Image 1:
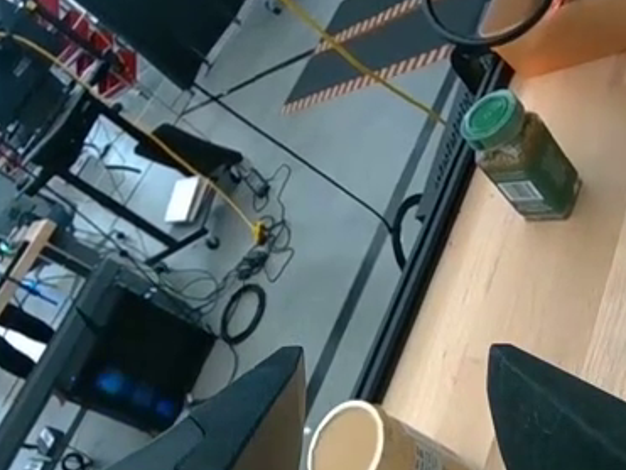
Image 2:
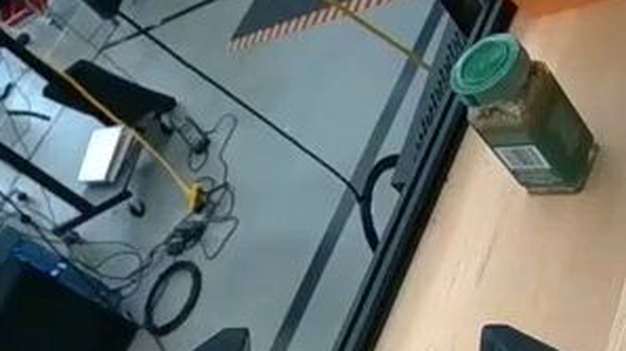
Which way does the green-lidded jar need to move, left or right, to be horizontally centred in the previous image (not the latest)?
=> left
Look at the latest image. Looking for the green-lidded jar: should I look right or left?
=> right
